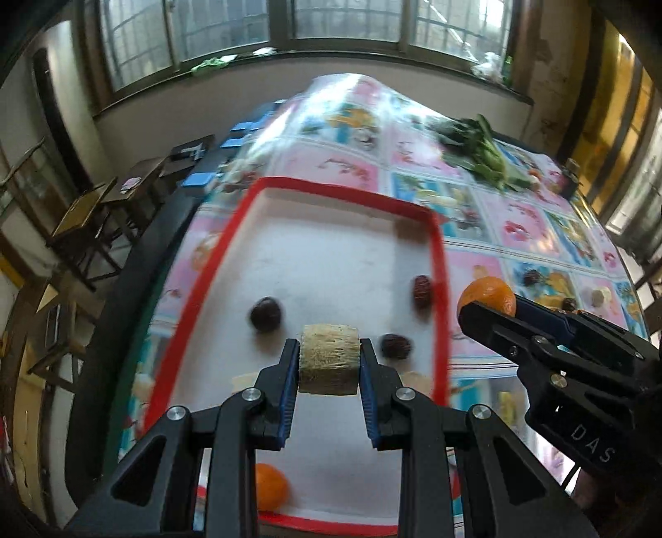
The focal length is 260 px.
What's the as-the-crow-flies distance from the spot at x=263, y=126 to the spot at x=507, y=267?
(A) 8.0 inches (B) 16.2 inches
(B)
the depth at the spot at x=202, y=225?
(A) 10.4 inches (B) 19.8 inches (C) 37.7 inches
(A)
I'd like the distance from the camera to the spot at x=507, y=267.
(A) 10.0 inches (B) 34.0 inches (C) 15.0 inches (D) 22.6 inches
(A)
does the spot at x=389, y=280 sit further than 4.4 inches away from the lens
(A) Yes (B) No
(A)
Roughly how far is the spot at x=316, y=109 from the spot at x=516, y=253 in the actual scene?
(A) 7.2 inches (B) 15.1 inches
(B)
